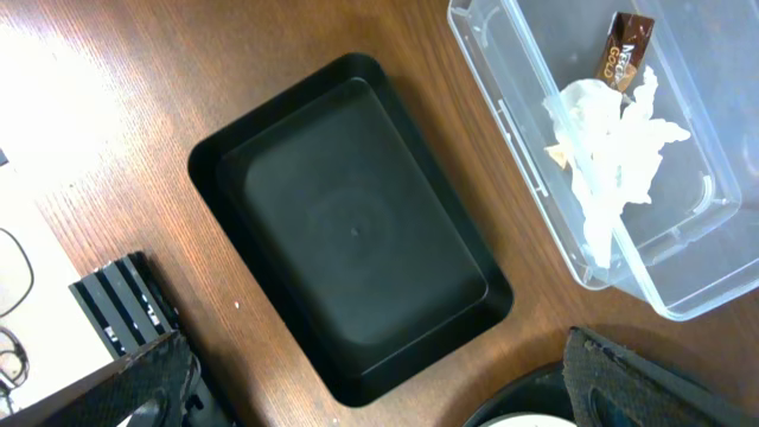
Query: Does the width of the shallow black tray @ [323, 185] exceed 120 mm? Return a boolean.
Result: True
Query: What is the direct line distance between the brown wrapper @ [631, 29] and the shallow black tray @ [323, 185] (millimetres)?
Result: 323 mm.
Query: How far is the brown wrapper from me, looking through this camera (millimetres)?
Result: 355 mm.
Query: What's the depth to the shallow black tray @ [323, 185] (millimetres)?
Result: 363 mm.
Query: How long would the shallow black tray @ [323, 185] be if I held it up to a ruler (millimetres)?
Result: 284 mm.
